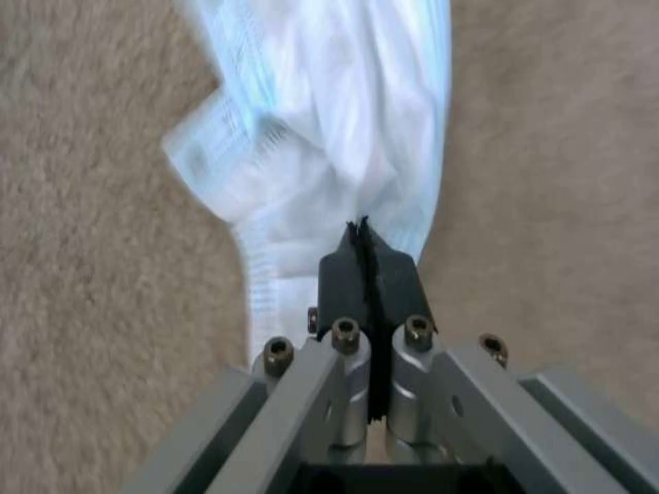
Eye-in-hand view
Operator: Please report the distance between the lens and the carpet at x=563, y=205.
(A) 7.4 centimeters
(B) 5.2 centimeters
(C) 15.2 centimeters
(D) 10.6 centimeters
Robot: C
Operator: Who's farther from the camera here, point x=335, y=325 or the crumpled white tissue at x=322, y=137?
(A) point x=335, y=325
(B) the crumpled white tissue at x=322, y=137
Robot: B
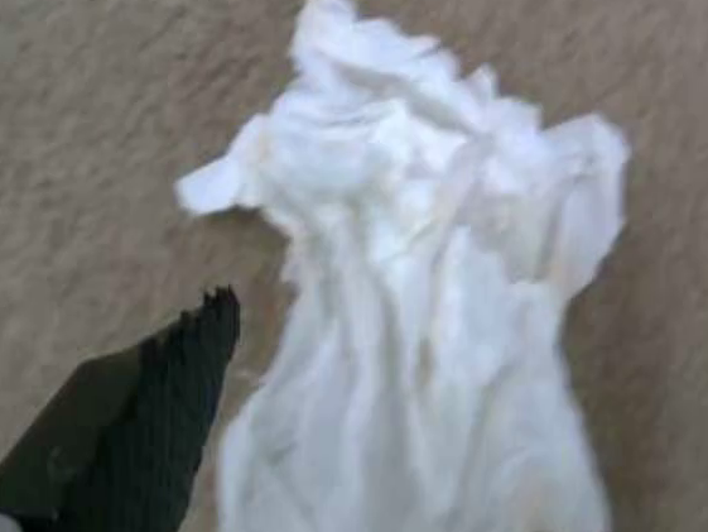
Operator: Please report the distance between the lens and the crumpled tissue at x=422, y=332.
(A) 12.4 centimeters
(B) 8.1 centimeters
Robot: A
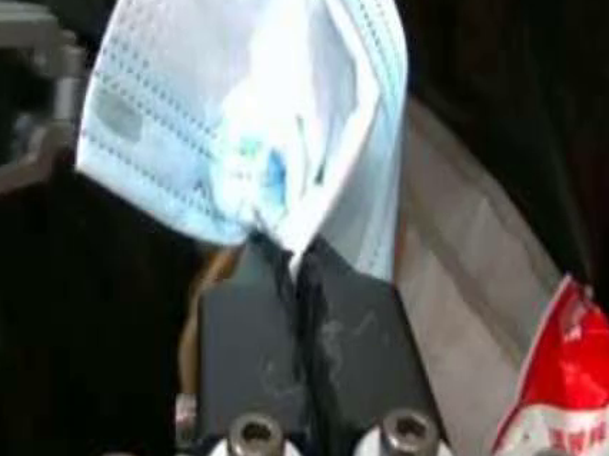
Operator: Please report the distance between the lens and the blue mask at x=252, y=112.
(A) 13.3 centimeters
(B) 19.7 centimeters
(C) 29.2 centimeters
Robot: A
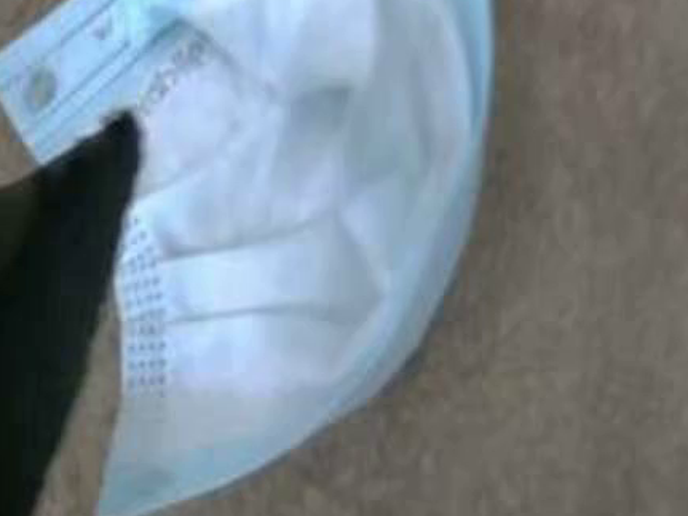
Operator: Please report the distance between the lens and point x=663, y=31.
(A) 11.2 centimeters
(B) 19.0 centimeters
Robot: B
